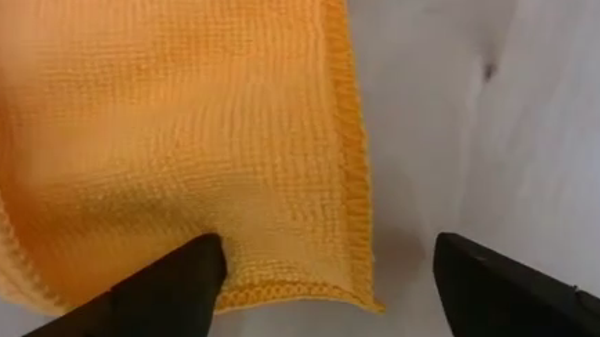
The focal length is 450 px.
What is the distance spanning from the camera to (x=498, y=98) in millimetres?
116

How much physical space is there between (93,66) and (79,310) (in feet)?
0.212

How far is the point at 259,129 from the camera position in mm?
98

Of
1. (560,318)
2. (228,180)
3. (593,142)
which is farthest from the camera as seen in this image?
(593,142)

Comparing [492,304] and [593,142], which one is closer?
[492,304]

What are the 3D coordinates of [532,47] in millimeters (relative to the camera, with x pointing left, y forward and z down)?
(-59, 117, -31)

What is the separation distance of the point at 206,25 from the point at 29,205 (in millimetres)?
60

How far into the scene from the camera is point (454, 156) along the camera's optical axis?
0.116m

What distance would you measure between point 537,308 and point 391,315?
1.70 inches

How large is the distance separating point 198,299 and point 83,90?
0.194ft

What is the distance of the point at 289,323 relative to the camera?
10.6 centimetres

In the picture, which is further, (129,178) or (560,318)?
(129,178)

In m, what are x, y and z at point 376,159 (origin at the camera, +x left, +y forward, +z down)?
(-0.019, 0.116, -0.002)

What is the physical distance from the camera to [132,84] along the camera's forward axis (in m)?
0.107

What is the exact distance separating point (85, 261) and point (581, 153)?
0.127 metres

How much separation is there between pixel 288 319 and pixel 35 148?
75 millimetres

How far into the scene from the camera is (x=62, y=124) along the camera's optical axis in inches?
4.24

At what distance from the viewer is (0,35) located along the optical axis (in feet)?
0.363

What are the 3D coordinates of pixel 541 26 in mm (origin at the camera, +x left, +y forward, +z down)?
(-61, 117, -36)

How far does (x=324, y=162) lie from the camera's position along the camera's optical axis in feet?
0.326

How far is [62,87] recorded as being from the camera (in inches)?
4.26

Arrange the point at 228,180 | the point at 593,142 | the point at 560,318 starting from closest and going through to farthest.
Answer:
the point at 560,318, the point at 228,180, the point at 593,142

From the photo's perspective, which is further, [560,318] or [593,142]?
[593,142]
